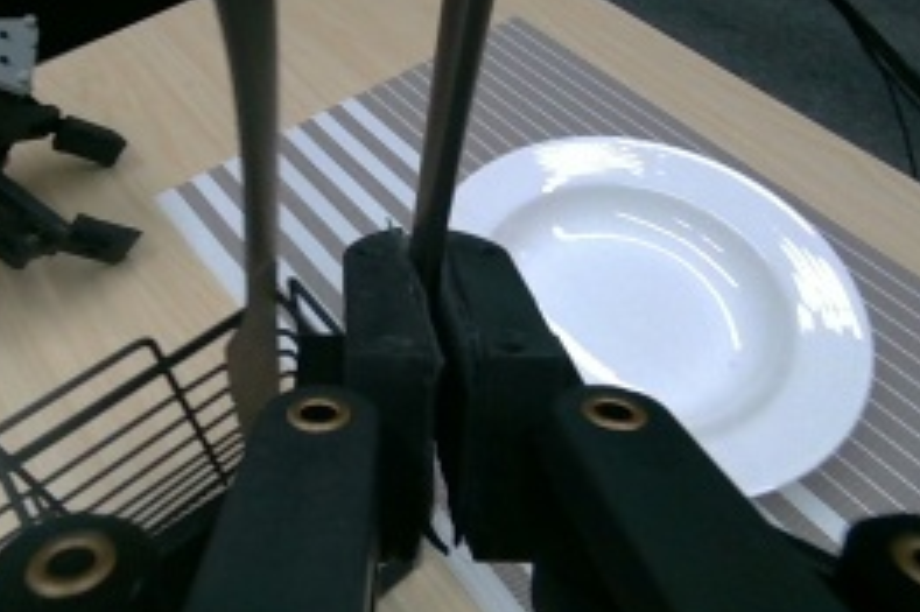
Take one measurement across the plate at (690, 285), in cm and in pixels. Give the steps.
Actual size ≈ 20.8 cm
Opposite edges: (498, 157), (860, 414)
Apparent size = sqrt((860 - 498)^2 + (414 - 157)^2) = 444 px
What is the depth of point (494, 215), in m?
0.41
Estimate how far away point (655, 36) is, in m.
0.55
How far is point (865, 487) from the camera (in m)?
0.34
